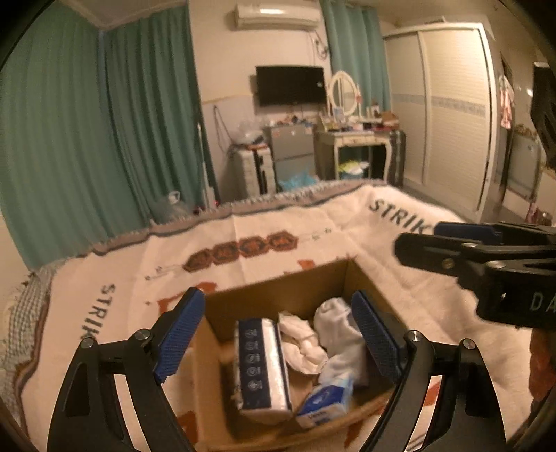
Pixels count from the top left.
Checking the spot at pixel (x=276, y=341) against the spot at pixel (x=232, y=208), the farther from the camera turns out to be the spot at pixel (x=232, y=208).
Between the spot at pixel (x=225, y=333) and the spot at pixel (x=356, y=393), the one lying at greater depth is the spot at pixel (x=225, y=333).
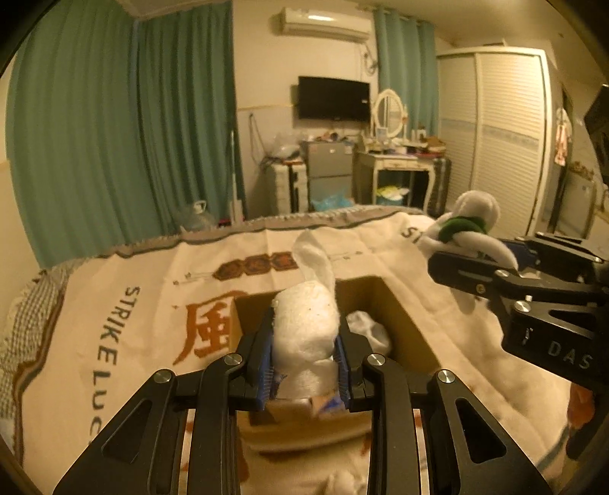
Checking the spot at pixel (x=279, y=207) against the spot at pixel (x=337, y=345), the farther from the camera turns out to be the spot at pixel (x=279, y=207).
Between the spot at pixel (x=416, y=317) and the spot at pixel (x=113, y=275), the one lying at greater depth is the spot at pixel (x=113, y=275).
